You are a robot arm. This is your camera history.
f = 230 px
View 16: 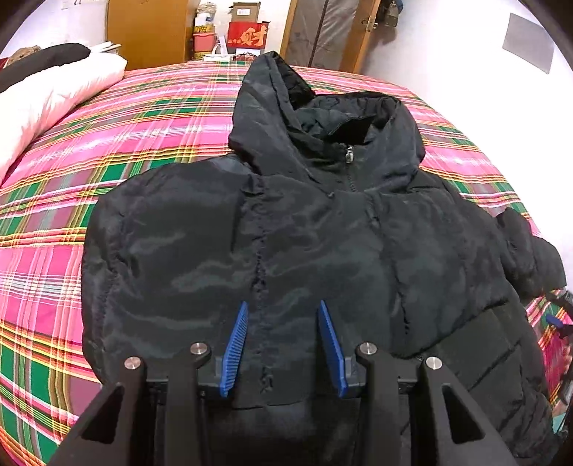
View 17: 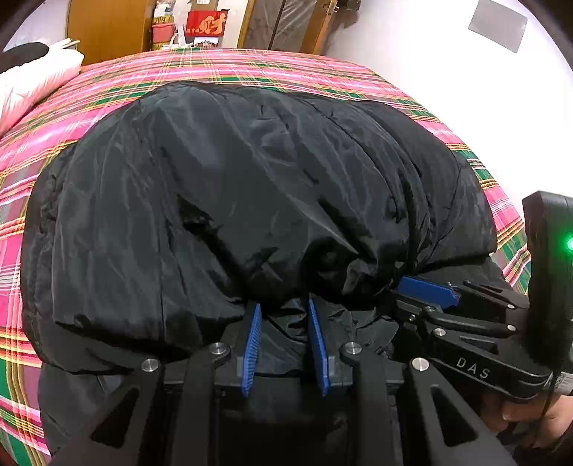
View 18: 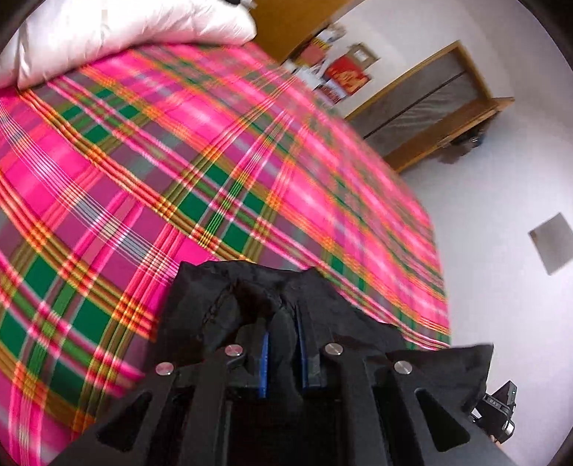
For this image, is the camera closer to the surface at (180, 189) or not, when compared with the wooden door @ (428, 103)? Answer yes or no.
yes
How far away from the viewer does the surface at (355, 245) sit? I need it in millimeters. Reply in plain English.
The surface at (355, 245) has a depth from the camera of 509 mm.
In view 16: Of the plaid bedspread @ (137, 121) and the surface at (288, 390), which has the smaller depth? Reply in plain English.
Looking at the plaid bedspread @ (137, 121) and the surface at (288, 390), the camera sits closer to the surface at (288, 390).
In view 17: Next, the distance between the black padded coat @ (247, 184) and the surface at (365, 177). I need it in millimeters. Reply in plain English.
A string stretched from the black padded coat @ (247, 184) to the surface at (365, 177) would measure 69 mm.
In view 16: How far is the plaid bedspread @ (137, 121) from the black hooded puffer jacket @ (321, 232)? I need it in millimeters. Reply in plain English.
The vector from the plaid bedspread @ (137, 121) to the black hooded puffer jacket @ (321, 232) has a length of 423 mm.
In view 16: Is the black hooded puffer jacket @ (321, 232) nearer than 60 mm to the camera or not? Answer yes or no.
no
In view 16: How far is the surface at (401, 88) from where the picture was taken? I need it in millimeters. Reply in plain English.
The surface at (401, 88) has a depth from the camera of 825 mm.
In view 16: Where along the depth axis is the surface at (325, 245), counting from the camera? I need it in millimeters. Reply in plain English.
From where the picture was taken, the surface at (325, 245) is about 144 mm away.
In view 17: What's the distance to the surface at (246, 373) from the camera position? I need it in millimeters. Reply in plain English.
Relative to the camera, the surface at (246, 373) sits at a depth of 65 mm.
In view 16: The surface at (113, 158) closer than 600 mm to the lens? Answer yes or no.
yes
